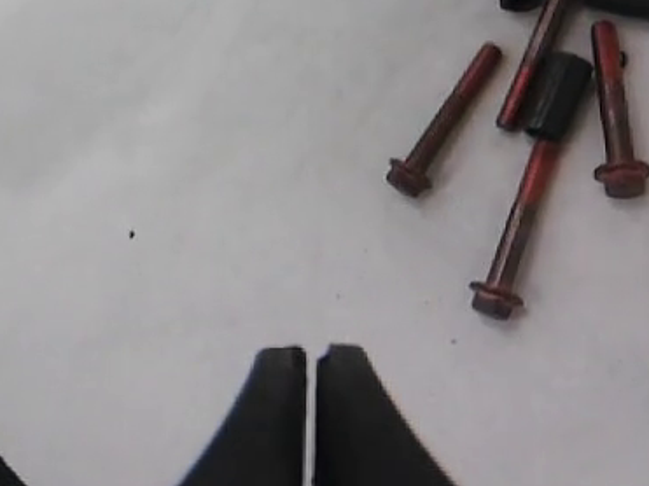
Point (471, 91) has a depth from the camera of thirty-five centimetres.
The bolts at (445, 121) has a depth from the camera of thirty-five centimetres.
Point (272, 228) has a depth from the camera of thirty-eight centimetres.
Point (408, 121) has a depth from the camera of thirty-seven centimetres.
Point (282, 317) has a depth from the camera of thirty-seven centimetres.
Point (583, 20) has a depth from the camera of thirty-five centimetres.
